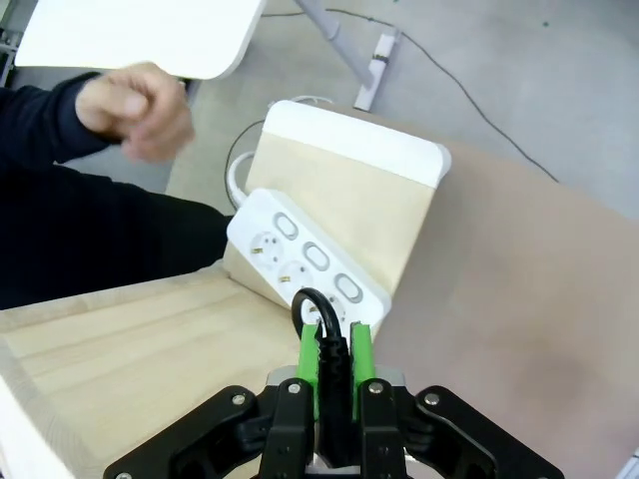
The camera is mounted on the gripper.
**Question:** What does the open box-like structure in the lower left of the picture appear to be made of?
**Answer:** It appears to be made of light-coloured wood.

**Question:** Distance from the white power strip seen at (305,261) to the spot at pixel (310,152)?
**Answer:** 11.9 centimeters

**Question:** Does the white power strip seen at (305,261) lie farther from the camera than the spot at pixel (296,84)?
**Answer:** No

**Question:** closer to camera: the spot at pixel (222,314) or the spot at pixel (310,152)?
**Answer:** The spot at pixel (222,314)

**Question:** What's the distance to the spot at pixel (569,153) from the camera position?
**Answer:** 102.8 centimeters

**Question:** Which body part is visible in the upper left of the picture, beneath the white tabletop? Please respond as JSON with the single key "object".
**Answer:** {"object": "hand"}

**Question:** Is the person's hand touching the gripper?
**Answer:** No, it is not.

